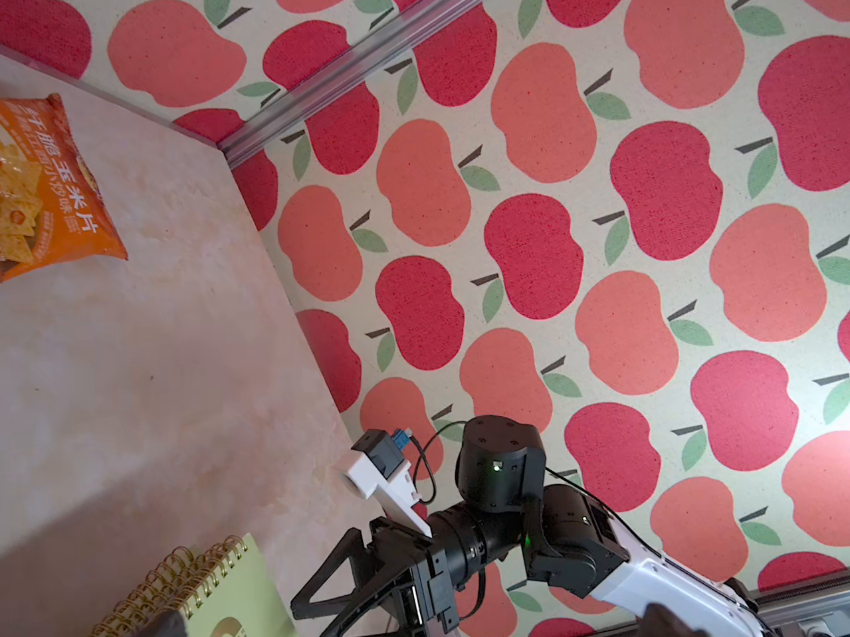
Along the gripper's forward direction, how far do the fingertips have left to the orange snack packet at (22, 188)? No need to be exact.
The orange snack packet at (22, 188) is 27 centimeters ahead.
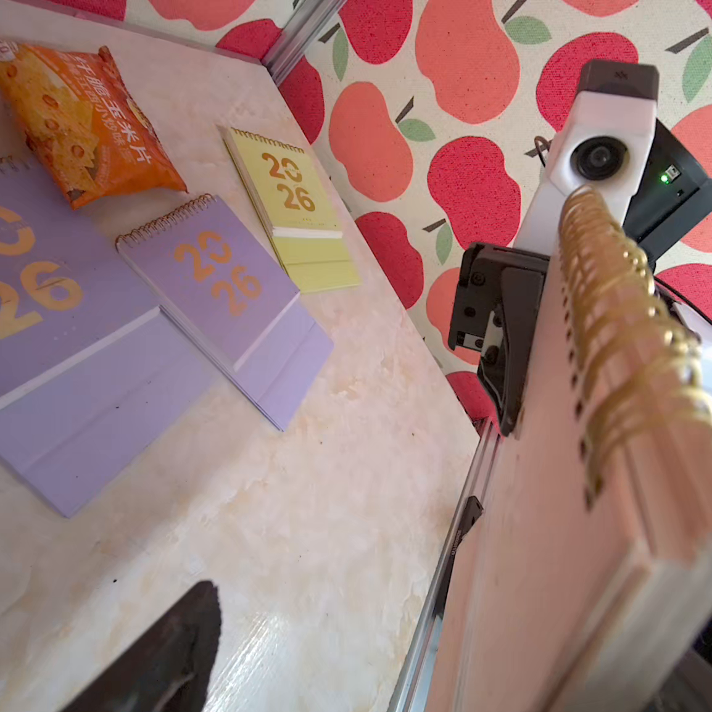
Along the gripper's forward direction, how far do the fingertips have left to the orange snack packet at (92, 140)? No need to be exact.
The orange snack packet at (92, 140) is 31 centimeters ahead.
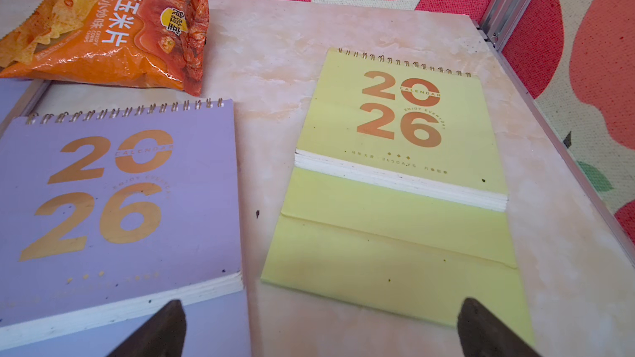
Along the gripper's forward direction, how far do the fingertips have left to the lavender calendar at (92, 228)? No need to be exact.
The lavender calendar at (92, 228) is 6 centimeters ahead.
